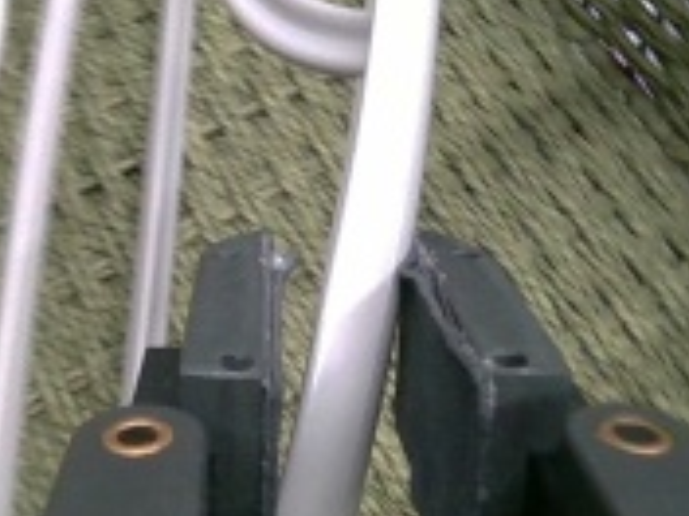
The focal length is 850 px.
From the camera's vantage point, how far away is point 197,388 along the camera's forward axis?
0.248 feet

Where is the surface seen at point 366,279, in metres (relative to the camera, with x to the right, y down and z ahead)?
(0.002, 0.002, 0.095)

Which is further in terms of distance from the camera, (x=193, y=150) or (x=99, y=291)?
(x=193, y=150)

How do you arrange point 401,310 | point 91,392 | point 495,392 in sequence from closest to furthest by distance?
point 495,392, point 401,310, point 91,392

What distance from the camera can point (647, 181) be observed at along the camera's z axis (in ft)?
0.801

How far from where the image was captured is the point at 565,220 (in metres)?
0.237

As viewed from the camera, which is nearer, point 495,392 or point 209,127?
point 495,392

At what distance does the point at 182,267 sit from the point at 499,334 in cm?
14.6

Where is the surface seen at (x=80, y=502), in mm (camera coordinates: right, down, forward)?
(-20, 18, 62)

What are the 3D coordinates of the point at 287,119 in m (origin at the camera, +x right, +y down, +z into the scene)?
(-0.017, -0.039, 0.239)

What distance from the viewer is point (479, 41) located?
0.258m

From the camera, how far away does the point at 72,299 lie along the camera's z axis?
0.686ft

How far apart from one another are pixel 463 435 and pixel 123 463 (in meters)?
0.031

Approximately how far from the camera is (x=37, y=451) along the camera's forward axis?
0.193 meters

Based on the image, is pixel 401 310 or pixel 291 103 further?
pixel 291 103

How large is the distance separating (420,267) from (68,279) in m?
0.139

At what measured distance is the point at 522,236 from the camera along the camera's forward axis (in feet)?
0.768

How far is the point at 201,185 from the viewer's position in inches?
8.93

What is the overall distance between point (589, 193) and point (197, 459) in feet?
0.638

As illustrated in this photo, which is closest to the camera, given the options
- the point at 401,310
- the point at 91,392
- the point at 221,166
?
the point at 401,310

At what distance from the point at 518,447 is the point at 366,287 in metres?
0.026

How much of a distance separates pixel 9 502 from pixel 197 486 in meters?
0.143

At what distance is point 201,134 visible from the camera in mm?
233
